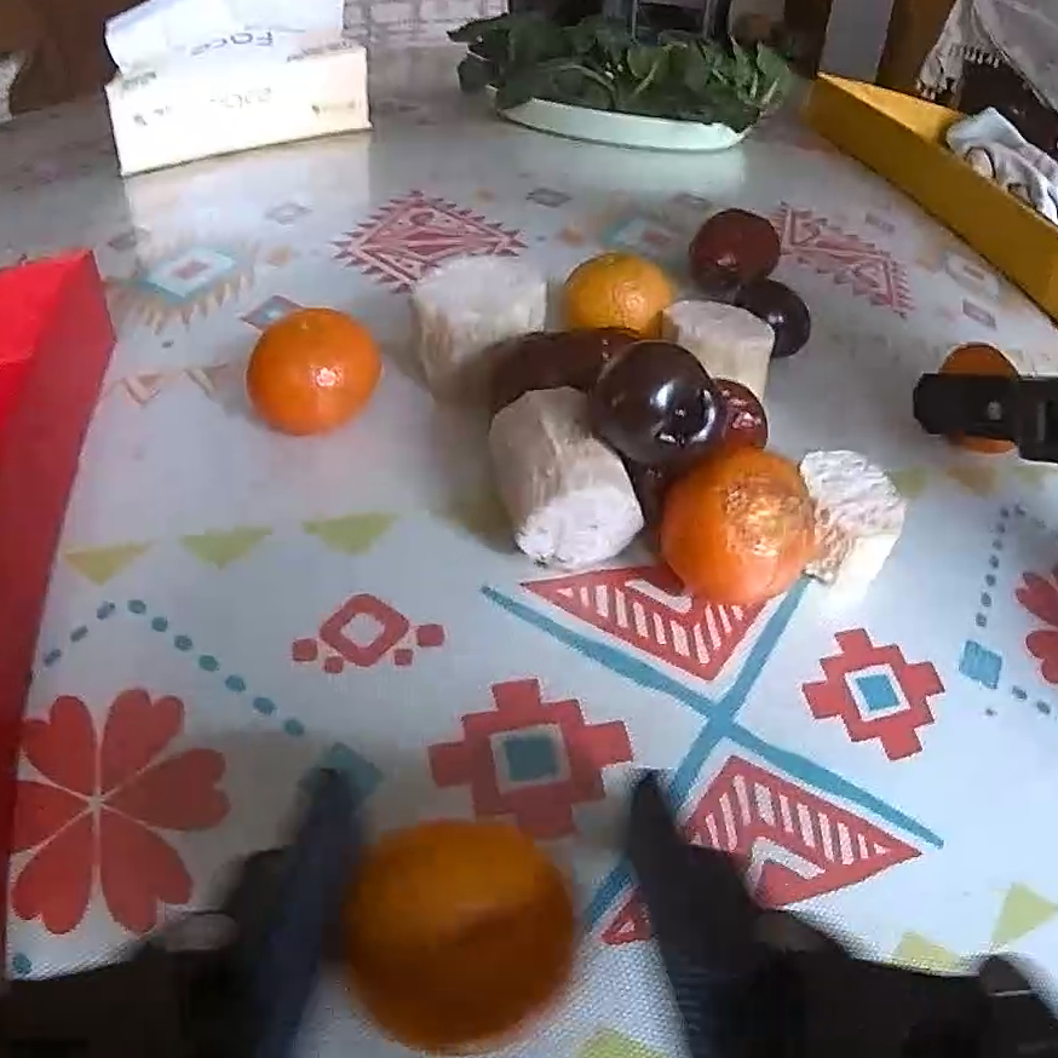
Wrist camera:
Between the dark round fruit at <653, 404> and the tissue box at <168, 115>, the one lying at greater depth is the tissue box.
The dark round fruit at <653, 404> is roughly 0.024 meters across.
